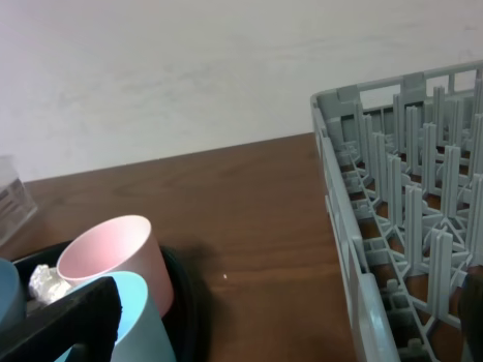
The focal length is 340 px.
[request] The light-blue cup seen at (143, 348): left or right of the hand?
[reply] To reach the light-blue cup seen at (143, 348), the hand has to go left.
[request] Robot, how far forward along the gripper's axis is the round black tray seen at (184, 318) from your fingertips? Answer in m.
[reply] The gripper's remaining advance to be level with the round black tray seen at (184, 318) is 0.143 meters.
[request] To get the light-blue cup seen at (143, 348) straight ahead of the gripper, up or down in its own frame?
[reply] In the gripper's own frame, pointing straight at the light-blue cup seen at (143, 348) requires the gripper to move down.
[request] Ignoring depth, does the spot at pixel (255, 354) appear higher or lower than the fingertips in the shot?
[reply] In the shot, the spot at pixel (255, 354) appears lower than the fingertips.
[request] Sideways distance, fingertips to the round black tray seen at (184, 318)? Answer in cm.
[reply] The left-right offset of the round black tray seen at (184, 318) with respect to the end effector is 9.1 centimeters left.
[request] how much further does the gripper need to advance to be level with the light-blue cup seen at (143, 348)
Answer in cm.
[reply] The light-blue cup seen at (143, 348) lies ahead of the gripper tips, along the gripper axis, by 7.4 centimeters.
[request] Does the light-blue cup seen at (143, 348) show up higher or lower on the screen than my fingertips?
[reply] The light-blue cup seen at (143, 348) is lower in the shot.
